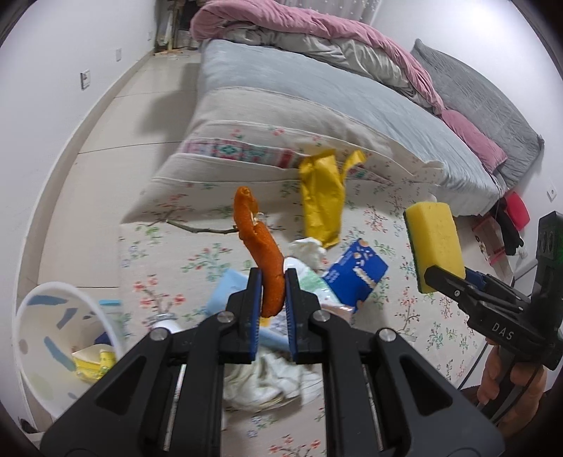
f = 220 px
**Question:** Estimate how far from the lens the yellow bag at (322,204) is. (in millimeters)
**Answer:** 257 mm

